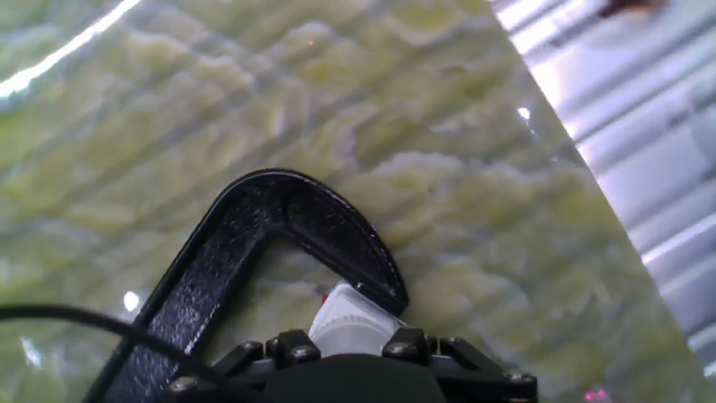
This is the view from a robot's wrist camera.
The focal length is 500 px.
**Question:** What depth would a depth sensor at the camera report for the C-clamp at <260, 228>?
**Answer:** 317 millimeters.

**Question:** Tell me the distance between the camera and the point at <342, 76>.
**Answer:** 327 millimeters.

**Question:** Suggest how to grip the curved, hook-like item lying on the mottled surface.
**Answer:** Grip it firmly by its thick frame.

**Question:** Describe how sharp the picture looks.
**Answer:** Rather soft and slightly blurry.

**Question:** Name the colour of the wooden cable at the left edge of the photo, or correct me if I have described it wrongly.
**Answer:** The cable isn't wooden; it is a thin, flexible-looking black cord.

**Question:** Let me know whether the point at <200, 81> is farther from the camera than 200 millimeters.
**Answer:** Yes.

